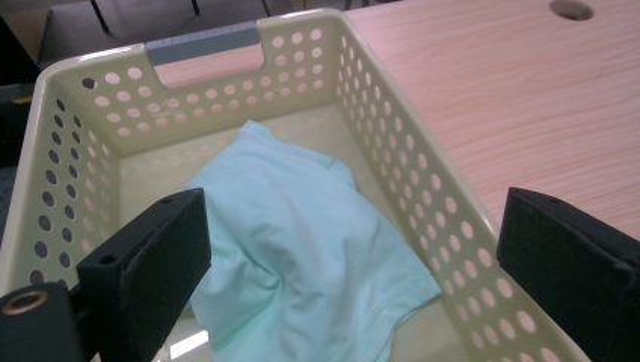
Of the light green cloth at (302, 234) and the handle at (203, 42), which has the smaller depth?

light green cloth

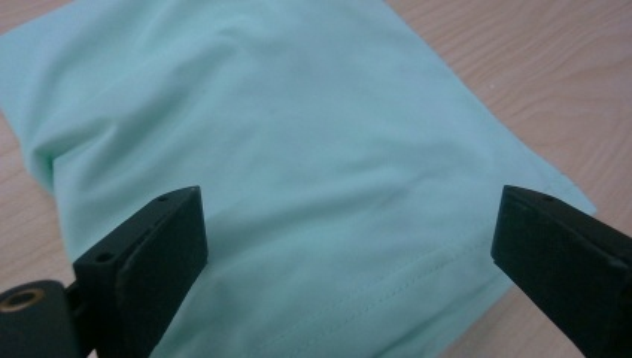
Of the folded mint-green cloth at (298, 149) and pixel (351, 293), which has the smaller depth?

pixel (351, 293)

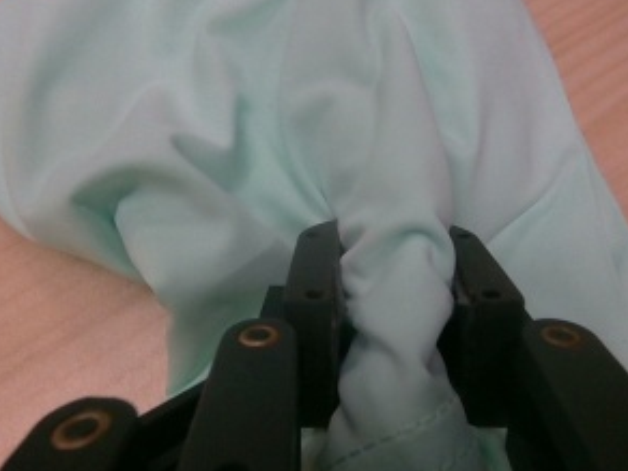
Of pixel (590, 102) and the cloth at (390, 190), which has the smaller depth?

cloth at (390, 190)

